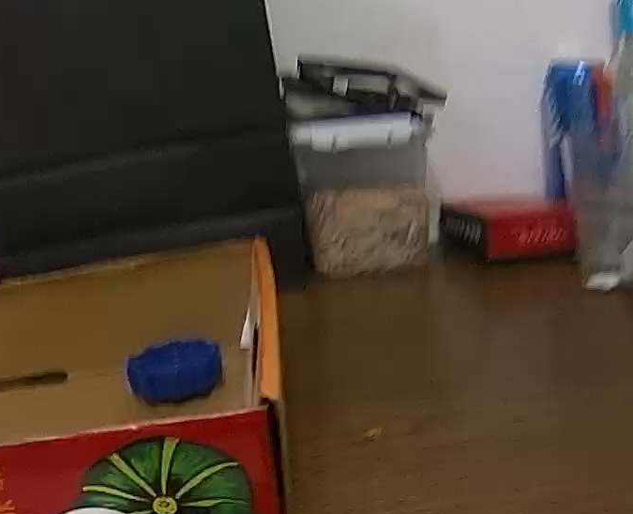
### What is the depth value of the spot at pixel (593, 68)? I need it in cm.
60.4 cm

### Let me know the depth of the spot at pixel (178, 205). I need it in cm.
54.2 cm

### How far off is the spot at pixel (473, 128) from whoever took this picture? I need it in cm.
65.4 cm

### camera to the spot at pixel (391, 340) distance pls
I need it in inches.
17.0 in

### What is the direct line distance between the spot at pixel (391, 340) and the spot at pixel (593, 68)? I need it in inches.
14.2 in

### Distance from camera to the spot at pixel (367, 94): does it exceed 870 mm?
no

